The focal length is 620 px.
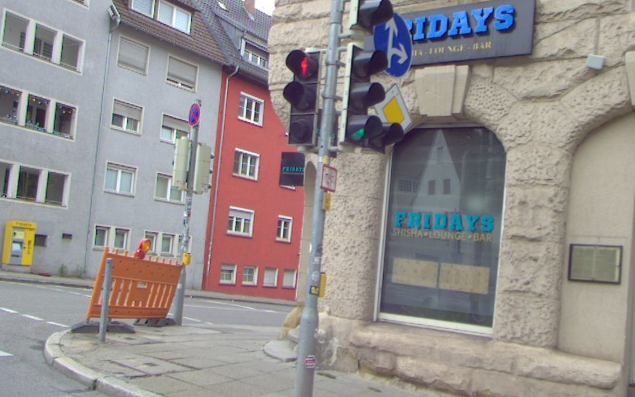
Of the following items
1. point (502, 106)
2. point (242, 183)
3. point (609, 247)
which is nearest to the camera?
point (609, 247)

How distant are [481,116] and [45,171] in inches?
881

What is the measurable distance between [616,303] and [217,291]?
2796 cm

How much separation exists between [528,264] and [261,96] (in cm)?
2976

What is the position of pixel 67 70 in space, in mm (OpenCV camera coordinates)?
(-10077, -4941, 26074)

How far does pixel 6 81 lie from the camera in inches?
950

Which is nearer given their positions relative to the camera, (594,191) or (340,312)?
(594,191)

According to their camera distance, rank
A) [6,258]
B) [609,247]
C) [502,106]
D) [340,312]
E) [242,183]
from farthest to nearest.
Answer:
[242,183] → [6,258] → [340,312] → [502,106] → [609,247]

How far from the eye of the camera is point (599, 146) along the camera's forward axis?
20.3ft

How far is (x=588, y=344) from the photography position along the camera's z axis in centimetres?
591

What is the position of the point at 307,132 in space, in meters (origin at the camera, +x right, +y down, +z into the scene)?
(-0.08, -0.55, 5.49)

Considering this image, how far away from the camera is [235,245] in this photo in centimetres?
3331

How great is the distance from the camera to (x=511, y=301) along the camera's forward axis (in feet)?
20.4

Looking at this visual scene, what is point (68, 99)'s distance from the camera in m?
26.1

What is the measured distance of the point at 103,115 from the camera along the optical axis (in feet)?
90.3

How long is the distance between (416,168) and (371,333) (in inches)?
75.3

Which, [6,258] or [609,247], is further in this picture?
[6,258]

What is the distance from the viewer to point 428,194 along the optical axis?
7.28 metres

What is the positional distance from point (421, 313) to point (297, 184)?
10.5 feet

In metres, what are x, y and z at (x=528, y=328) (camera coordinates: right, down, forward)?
(2.10, 1.24, 6.06)

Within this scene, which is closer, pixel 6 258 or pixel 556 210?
pixel 556 210

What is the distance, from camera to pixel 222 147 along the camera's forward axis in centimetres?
3263

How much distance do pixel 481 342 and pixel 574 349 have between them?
0.92 meters
